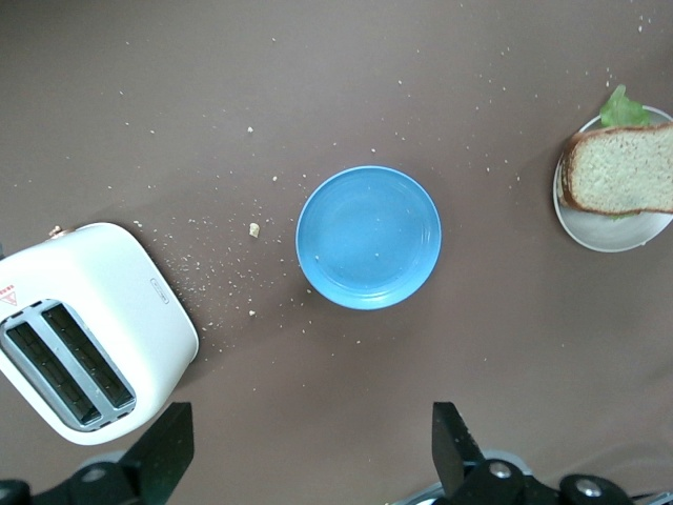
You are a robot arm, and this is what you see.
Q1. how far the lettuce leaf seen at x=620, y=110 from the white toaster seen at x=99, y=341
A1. about 69.3 cm

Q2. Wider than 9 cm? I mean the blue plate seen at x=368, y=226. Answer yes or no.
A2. yes

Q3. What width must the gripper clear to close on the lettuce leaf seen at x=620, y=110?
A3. about 4.9 cm

